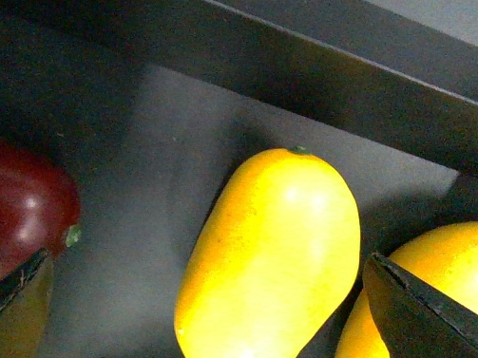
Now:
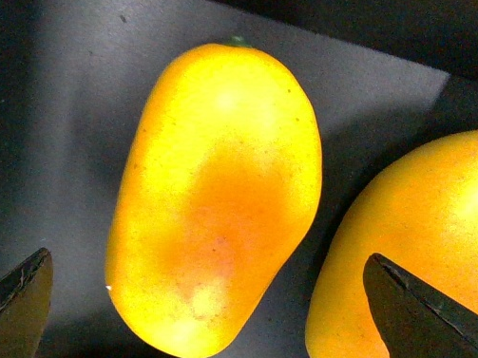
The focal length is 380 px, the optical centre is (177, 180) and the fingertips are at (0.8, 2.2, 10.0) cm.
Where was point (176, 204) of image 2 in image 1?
[246, 272]
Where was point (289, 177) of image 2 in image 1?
[335, 259]
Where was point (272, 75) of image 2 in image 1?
[329, 181]
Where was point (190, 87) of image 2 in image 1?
[267, 185]
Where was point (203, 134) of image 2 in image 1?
[274, 222]
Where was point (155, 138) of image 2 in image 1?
[236, 222]
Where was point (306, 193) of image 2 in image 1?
[346, 271]
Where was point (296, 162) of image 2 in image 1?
[341, 248]
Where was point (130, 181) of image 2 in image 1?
[210, 251]
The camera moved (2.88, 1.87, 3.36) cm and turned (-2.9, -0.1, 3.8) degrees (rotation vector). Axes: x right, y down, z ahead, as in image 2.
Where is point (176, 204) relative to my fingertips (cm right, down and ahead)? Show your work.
Same point in image 1: (246, 272)
Lens distortion: small
Without the rotation = (246, 272) rotated by (2.9, 0.1, -3.8) degrees = (251, 247)
Shift in x = 251 - 176 = 75 px
Pixels from centre = 251 - 177 = 74 px
Depth = (focal length × move right - pixels from centre × move ahead) / shift = (380 × 2.88 - 74 × 3.36) / 75 = (1094.4 - 248.64) / 75 = 845.76 / 75 = 11.3 cm
Right of the camera = (x - centre x) × depth / focal length = (176 - 177) × 11.3 / 380 = 0.0 cm
Down from the camera = (y - centre y) × depth / focal length = (204 - 180) × 11.3 / 380 = 0.7 cm
Offset = (right, down, depth) - fingertips = (0.0, 0.7, 11.3) - (0.8, 2.2, 10.0) = (-0.8, -1.5, 1.3) cm
Between the fingers? no
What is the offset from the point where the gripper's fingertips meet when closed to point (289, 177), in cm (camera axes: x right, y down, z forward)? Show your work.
Same point in image 1: (335, 259)
Lens distortion: small
Without the rotation = (335, 259) rotated by (2.9, 0.1, -3.8) degrees = (339, 229)
Shift in y = 229 - 177 = 52 px
Pixels from centre = 229 - 180 = 49 px
Depth = (focal length × move down - pixels from centre × move ahead) / shift = (380 × 1.87 - 49 × 3.36) / 52 = (710.6 - 164.64) / 52 = 545.96 / 52 = 10.5 cm
Right of the camera = (x - centre x) × depth / focal length = (289 - 177) × 10.5 / 380 = 3.1 cm
Down from the camera = (y - centre y) × depth / focal length = (177 - 180) × 10.5 / 380 = -0.1 cm
Offset = (right, down, depth) - fingertips = (3.1, -0.1, 10.5) - (0.8, 2.2, 10.0) = (2.3, -2.3, 0.5) cm
Between the fingers? no
